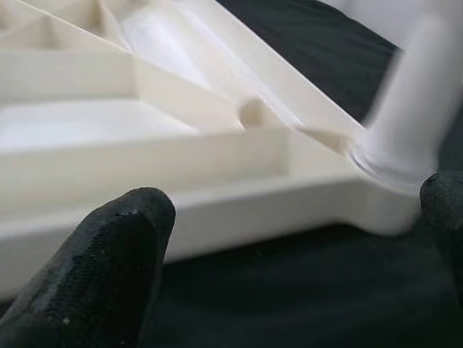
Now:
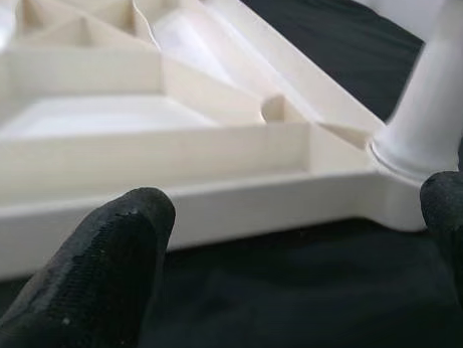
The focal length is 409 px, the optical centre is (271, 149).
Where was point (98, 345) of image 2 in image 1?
on the gripper
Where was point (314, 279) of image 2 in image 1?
[299, 288]
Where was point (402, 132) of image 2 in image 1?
[382, 135]
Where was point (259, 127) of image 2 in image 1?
[237, 132]
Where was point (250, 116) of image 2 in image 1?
[227, 120]
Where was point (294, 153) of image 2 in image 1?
[274, 159]
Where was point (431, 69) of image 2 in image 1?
[411, 75]
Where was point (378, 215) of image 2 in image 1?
[359, 220]
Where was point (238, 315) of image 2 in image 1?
[224, 330]
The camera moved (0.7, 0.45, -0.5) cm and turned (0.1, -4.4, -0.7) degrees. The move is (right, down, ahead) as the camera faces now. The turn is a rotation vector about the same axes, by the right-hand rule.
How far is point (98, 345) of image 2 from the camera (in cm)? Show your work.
In image 1: it moves with the camera, so can't triangulate
Depth by eye ~ 6.2 cm
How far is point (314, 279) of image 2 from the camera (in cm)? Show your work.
In image 1: (299, 288)
Lens distortion: small
Without the rotation = (299, 288) rotated by (-0.1, 4.4, 0.7) degrees = (329, 290)
Shift in x = 329 - 314 = 15 px
Pixels from centre = 329 - 271 = 58 px
Depth = (focal length * move right - pixels from centre * move ahead) / shift = (409 * 0.7 - 58 * (-0.5)) / 15 = (286.3 - (-29)) / 15 = 315.3 / 15 = 21.0 cm
